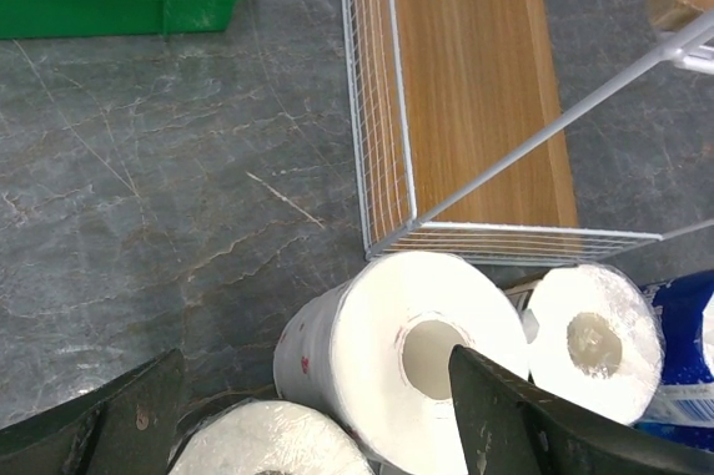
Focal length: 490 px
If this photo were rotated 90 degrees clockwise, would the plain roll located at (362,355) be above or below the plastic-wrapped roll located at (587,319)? above
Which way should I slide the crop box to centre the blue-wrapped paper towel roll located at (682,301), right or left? right
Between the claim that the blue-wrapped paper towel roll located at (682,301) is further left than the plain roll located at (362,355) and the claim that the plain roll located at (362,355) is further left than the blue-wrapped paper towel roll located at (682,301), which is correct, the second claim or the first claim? the second claim
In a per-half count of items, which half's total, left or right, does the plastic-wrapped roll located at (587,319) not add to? left
